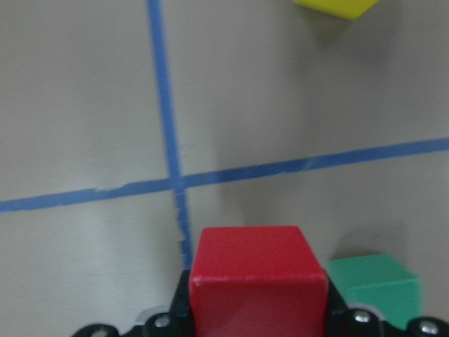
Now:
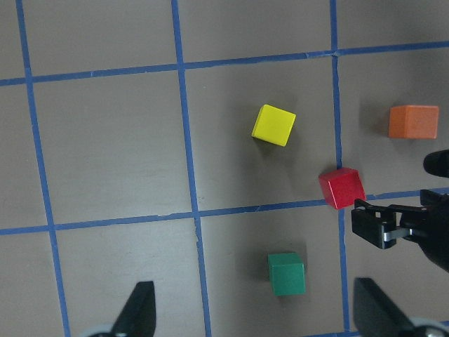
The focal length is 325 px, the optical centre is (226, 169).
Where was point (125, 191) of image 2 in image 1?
[23, 138]
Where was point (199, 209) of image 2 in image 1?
[185, 172]
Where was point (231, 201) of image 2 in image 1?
[251, 151]
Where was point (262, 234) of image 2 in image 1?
[318, 219]
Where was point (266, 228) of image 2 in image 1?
[325, 206]
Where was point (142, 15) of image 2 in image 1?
out of view
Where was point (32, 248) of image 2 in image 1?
out of view
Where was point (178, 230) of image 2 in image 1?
[141, 218]
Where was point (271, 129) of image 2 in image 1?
out of view
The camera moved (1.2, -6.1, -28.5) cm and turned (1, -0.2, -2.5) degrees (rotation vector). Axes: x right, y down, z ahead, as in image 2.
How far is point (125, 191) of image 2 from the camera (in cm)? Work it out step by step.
Same point in image 1: (23, 138)
Lens distortion: small
Corrected for the turn = (23, 138) rotated by (-1, 0.2, 2.5) degrees = (26, 135)
Shift in x = 26 - 125 = -99 px
Pixels from centre = 26 - 226 = -200 px
Depth = (focal length · move right - pixels from centre · move ahead) / shift = (325 · 1.2 - (-200) · (-28.5)) / (-99) = (390 - 5700) / (-99) = -5310 / (-99) = 53.6 cm
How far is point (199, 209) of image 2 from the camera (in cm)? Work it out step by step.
Same point in image 1: (185, 172)
Lens distortion: small
Corrected for the turn = (185, 172) rotated by (-1, 0.2, 2.5) degrees = (186, 176)
Shift in y = 176 - 209 = -33 px
Pixels from centre = 176 - 169 = 7 px
Depth = (focal length · move down - pixels from centre · move ahead) / shift = (325 · (-6.1) - 7 · (-28.5)) / (-33) = (-1982.5 - (-199.5)) / (-33) = -1783 / (-33) = 54.0 cm
